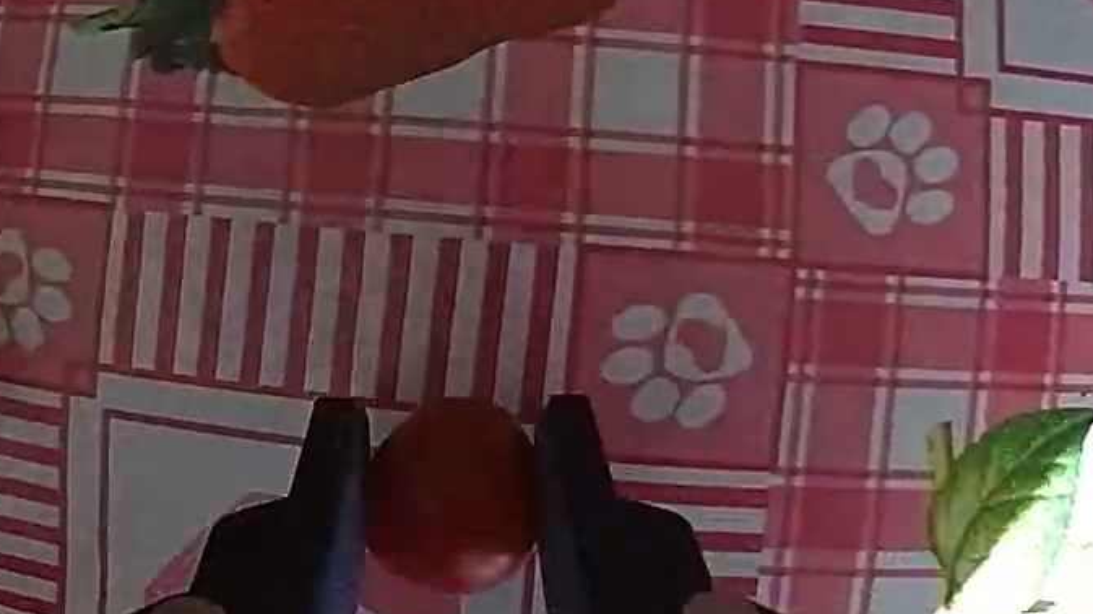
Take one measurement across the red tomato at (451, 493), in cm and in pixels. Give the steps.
True size ≈ 2.4 cm
Edges: (451, 400), (451, 592)
Size in the image = 592 − 400 = 192 px
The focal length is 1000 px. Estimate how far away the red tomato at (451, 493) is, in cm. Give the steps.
Depth = focal length × true size / size in the image = 1000 × 2.4 / 192 = 12.5 cm
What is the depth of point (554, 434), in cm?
11.0
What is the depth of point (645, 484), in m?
0.131
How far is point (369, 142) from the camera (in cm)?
14.1
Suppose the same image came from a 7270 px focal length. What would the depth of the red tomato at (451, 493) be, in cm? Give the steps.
Depth = focal length × true size / size in the image = 7270 × 2.4 / 192 = 90.9 cm
